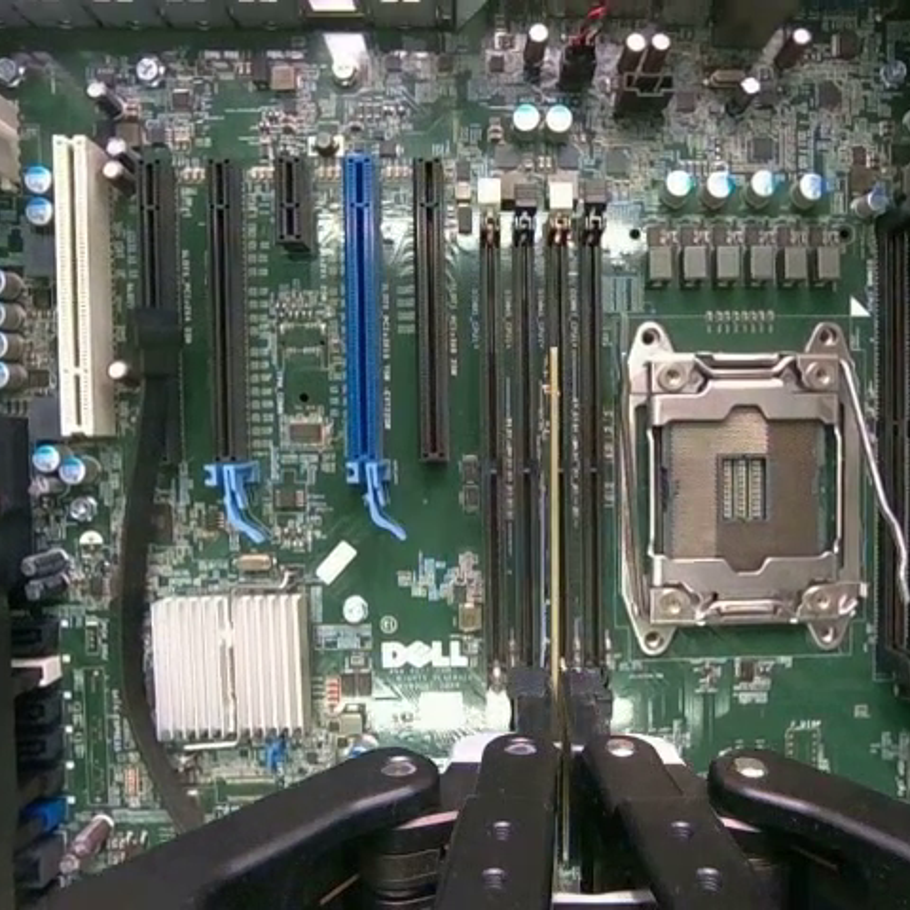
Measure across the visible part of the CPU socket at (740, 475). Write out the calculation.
Actual span ≈ 8.3 cm
Opposite edges: (739, 356), (743, 625)
Apparent span = √((743 − 739)² + (625 − 356)²) = 269 px
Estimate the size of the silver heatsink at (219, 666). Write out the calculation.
Actual span ≈ 4.6 cm
Opposite edges: (154, 669), (308, 663)
Apparent span = √((308 − 154)² + (669 − 663)²) = 154 px
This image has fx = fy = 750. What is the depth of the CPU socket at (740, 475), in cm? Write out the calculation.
Distance = focal length × actual span ÷ apparent span = 750 × 8.3 ÷ 269 = 23.1 cm
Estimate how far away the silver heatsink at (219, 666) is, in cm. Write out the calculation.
Distance = focal length × actual span ÷ apparent span = 750 × 4.6 ÷ 154 = 22.4 cm
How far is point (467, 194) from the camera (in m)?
0.228
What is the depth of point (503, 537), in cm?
23.0
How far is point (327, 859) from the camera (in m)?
0.090
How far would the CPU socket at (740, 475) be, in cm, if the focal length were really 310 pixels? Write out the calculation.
Distance = focal length × actual span ÷ apparent span = 310 × 8.3 ÷ 269 = 9.6 cm
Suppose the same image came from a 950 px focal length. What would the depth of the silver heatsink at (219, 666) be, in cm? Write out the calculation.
Distance = focal length × actual span ÷ apparent span = 950 × 4.6 ÷ 154 = 28.4 cm
